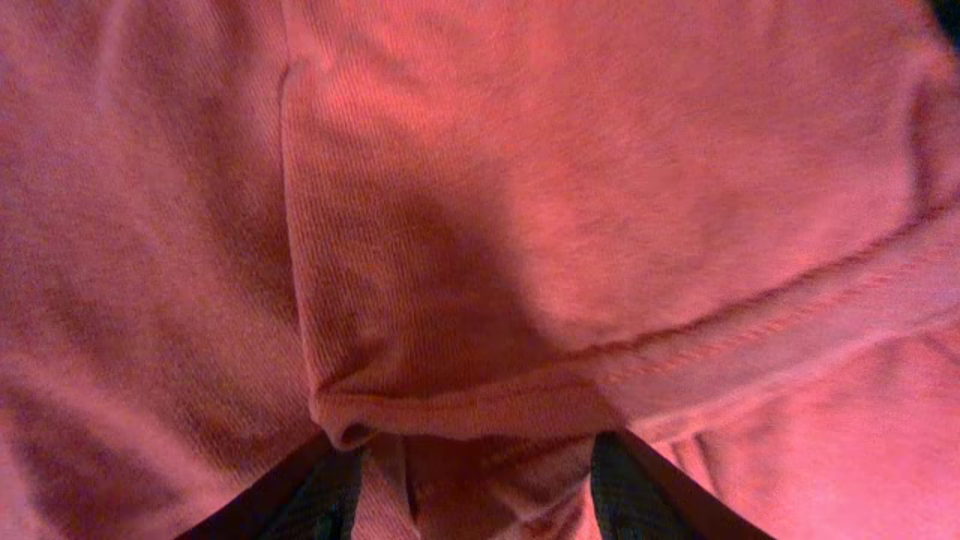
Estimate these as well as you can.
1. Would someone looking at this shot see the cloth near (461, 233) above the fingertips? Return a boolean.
true
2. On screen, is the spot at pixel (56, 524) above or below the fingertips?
below
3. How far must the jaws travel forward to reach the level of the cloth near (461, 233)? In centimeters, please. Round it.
2
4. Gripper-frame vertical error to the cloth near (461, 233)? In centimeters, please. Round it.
up 4
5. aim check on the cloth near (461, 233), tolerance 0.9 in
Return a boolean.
false
